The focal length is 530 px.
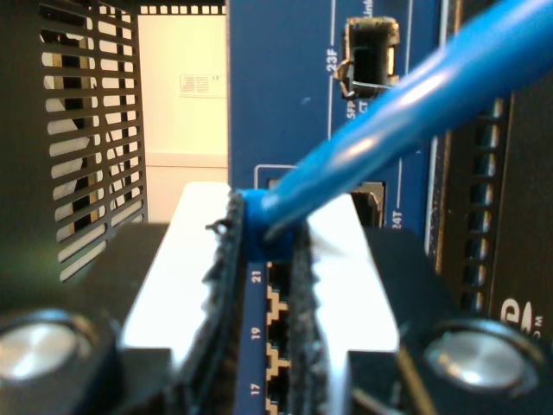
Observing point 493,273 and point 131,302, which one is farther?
point 493,273

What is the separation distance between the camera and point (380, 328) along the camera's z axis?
0.220 feet

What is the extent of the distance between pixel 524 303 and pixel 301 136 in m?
0.06

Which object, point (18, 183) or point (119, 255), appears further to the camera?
point (18, 183)

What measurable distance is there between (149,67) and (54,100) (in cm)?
211.2

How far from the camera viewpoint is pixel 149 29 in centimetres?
233.1

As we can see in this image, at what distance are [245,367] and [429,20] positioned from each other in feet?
0.30

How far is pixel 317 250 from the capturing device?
8.6 centimetres

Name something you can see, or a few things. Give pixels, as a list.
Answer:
- cable [406, 113]

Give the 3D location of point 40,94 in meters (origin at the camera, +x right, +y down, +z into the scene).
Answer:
(-0.149, -0.068, 0.326)

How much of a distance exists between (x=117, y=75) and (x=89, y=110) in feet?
0.24

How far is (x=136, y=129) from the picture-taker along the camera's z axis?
1.662 feet

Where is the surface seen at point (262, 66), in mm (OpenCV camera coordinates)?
(-4, -30, 113)

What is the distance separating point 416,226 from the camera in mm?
122

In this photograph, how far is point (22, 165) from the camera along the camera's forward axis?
30.9 cm

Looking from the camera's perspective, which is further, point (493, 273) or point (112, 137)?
point (112, 137)

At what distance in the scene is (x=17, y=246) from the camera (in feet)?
1.00

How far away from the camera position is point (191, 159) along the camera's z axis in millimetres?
2387
